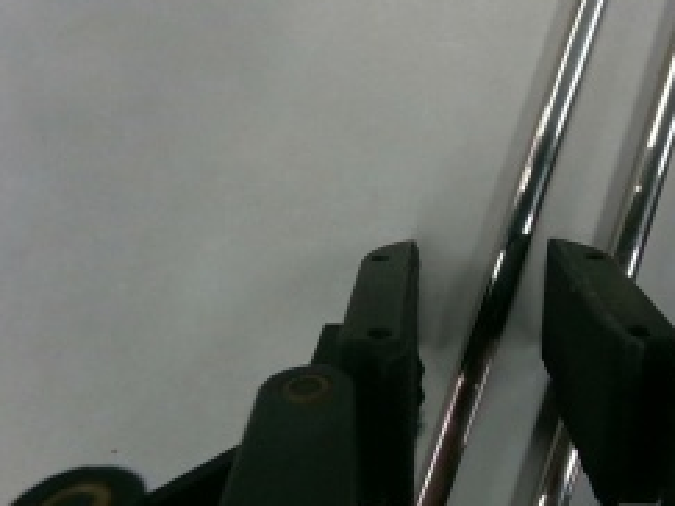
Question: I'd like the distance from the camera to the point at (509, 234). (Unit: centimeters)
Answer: 10.9cm

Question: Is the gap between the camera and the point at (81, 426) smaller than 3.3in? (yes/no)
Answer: no

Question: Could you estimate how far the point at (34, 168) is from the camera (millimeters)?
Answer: 122mm

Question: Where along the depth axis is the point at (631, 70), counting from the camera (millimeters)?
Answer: 101mm

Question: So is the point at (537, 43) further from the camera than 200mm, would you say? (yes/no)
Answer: no

